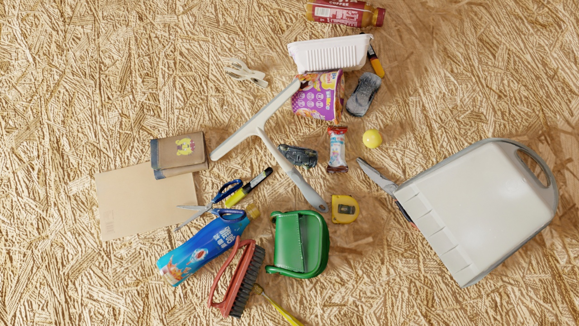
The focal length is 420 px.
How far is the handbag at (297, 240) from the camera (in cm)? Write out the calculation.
Edge pixels: (298, 210), (298, 278)
Actual size across the view ≈ 13.1 cm
Apparent size = 278 - 210 = 68 px
Depth = focal length * actual size / apparent size = 420 * 13.1 / 68 = 80.9 cm
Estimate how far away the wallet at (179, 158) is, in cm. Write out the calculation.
Edge pixels: (150, 160), (205, 150)
Actual size across the view ≈ 11.8 cm
Apparent size = sqrt((205 - 150)^2 + (160 - 150)^2) = 56 px
Depth = focal length * actual size / apparent size = 420 * 11.8 / 56 = 88.5 cm
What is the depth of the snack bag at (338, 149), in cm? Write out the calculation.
Edge pixels: (337, 125), (337, 172)
Actual size across the view ≈ 9.7 cm
Apparent size = 172 - 125 = 47 px
Depth = focal length * actual size / apparent size = 420 * 9.7 / 47 = 86.7 cm
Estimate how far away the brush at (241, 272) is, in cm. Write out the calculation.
Edge pixels: (252, 239), (221, 314)
Actual size across the view ≈ 15.3 cm
Apparent size = sqrt((252 - 221)^2 + (314 - 239)^2) = 81 px
Depth = focal length * actual size / apparent size = 420 * 15.3 / 81 = 79.3 cm
